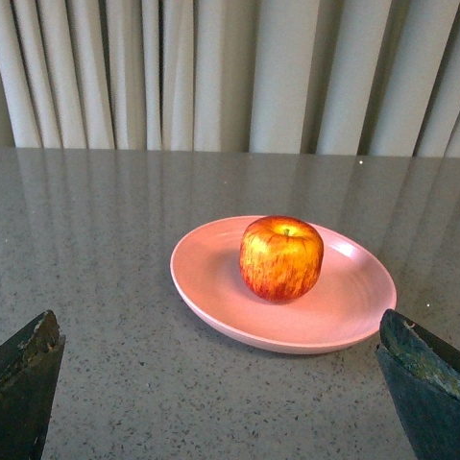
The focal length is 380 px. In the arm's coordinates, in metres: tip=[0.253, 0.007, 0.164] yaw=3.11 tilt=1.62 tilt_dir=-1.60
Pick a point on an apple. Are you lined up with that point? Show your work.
Apple: at (281, 248)
Going straight down, the gripper lands: below the image
Offset right in the image ≈ 0.074 m
Offset up in the image ≈ 0.182 m
Image right, in the arm's axes = (cos(yaw), sin(yaw)) = (cos(3.11), sin(3.11)) = (-1.000, 0.032)
Image up, in the arm's axes = (-sin(yaw), cos(yaw)) = (-0.032, -1.000)
Move = offset right · image right + offset up · image up = 0.074 · (-1.000, 0.032) + 0.182 · (-0.032, -1.000) = (-0.080, -0.180) m
Target = tip + move = (0.253, 0.007) + (-0.080, -0.180) = (0.173, -0.173) m
Distance to move = √((-0.080)² + (-0.180)²) = 0.197 m
Lined up (within 0.02 m)? 0.197 ≥ 0.02, so no
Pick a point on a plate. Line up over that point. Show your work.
Plate: at (337, 315)
Going straight down, the gripper lands: below the image
Offset right in the image ≈ 0.130 m
Offset up in the image ≈ 0.174 m
Image right, in the arm's axes = (cos(yaw), sin(yaw)) = (cos(3.11), sin(3.11)) = (-1.000, 0.032)
Image up, in the arm's axes = (-sin(yaw), cos(yaw)) = (-0.032, -1.000)
Move = offset right · image right + offset up · image up = 0.130 · (-1.000, 0.032) + 0.174 · (-0.032, -1.000) = (-0.136, -0.170) m
Target = tip + move = (0.253, 0.007) + (-0.136, -0.170) = (0.117, -0.163) m
Distance to move = √((-0.136)² + (-0.170)²) = 0.218 m
Lined up before the move (within 0.02 m)? 0.218 ≥ 0.02, so no
